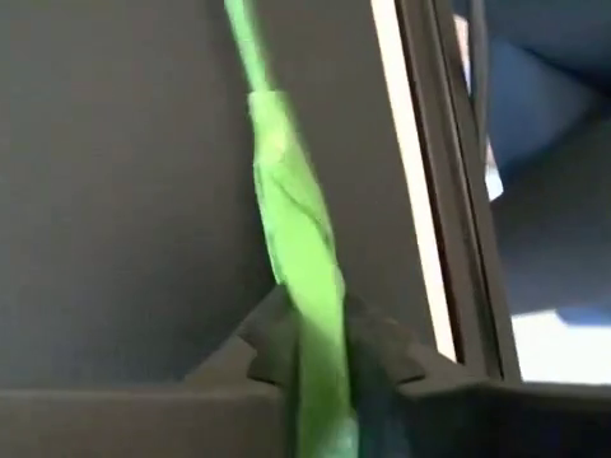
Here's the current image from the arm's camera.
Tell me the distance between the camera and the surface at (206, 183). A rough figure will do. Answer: 10 cm.
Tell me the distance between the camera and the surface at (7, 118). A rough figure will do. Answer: 9 cm.
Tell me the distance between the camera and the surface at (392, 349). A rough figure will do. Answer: 7 cm.
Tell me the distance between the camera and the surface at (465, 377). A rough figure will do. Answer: 6 cm.
